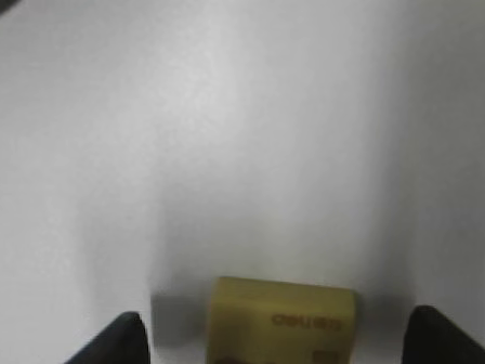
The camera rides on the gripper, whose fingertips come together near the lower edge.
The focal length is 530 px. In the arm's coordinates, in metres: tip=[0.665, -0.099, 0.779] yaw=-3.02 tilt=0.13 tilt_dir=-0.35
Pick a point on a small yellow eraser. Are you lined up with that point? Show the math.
Small yellow eraser: at (282, 334)
Going straight down, the gripper lands at: (277, 351)
Gap right in the picture ≈ 0.001 m
Gap up in the picture ≈ 0.007 m
Picture right, in the arm's axes = (cos(yaw), sin(yaw)) = (cos(-3.02), sin(-3.02)) = (-0.993, -0.121)
Picture up, in the arm's axes = (-sin(yaw), cos(yaw)) = (0.121, -0.993)
Move = gap right * picture right + gap up * picture up = 0.001 * (-0.993, -0.121) + 0.007 * (0.121, -0.993) = (0.000, -0.007) m
Target = tip + move = (0.665, -0.099) + (0.000, -0.007) = (0.665, -0.106) m
Distance to move = sqrt(0.000^2 + (-0.007)^2) = 0.007 m
Lined up (within 0.02 m)? 0.007 < 0.02, so yes
